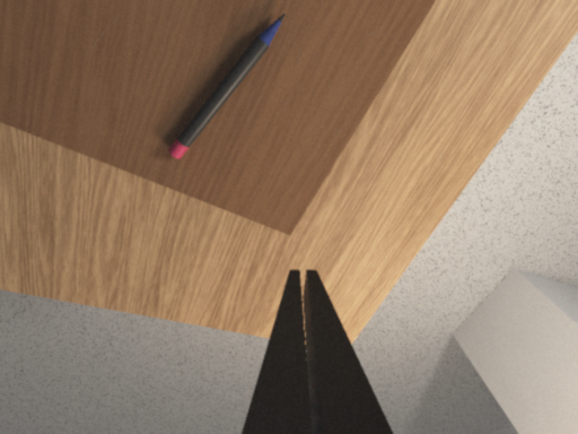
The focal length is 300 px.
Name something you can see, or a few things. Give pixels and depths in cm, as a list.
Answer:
- marker (225,89): 25.1 cm

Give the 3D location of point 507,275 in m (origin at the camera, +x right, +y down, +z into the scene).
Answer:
(1.039, 0.277, 1.451)

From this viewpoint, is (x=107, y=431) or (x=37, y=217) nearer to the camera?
(x=37, y=217)

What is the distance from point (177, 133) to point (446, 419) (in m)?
2.667

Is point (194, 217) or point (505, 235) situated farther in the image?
point (505, 235)

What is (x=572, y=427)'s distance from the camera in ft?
3.543

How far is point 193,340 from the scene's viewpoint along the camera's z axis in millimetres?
1479

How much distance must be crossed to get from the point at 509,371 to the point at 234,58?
1673 millimetres

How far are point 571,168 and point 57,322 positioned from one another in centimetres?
222.4

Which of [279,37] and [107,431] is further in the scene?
[107,431]

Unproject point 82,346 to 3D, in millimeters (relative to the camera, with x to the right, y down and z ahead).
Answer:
(-964, 605, 1426)

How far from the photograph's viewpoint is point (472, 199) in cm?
121.8

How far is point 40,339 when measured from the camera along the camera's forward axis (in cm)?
137.8

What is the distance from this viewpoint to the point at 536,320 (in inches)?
50.43

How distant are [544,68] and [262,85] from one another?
25.9cm

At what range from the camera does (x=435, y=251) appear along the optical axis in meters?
1.338

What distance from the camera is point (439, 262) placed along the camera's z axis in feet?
4.509

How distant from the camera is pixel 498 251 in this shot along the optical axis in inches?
54.09
